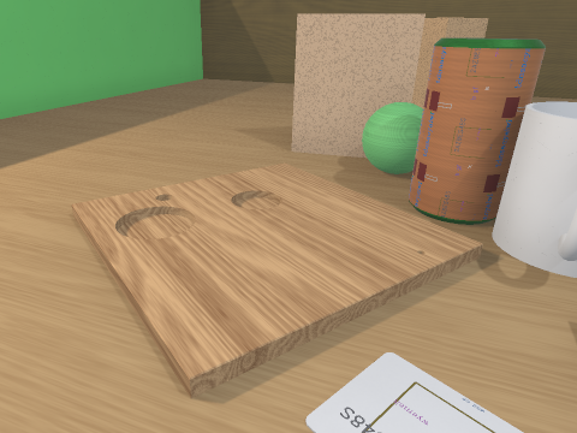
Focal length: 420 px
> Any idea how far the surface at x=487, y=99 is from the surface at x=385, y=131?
11 cm
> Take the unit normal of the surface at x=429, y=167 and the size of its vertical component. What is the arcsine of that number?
0°
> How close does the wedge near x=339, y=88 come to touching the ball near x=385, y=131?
1 cm
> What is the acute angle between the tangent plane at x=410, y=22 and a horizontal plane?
90°
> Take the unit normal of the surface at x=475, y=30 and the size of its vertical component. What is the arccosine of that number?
90°
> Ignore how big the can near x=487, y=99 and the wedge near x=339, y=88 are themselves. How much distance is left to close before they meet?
10 cm
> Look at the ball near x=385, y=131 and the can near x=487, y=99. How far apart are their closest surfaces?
3 cm
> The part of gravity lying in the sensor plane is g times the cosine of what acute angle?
24°
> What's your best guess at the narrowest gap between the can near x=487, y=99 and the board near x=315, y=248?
2 cm
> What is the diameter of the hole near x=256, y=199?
4 cm
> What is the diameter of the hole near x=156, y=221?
5 cm
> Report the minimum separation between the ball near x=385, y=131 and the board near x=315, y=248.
6 cm
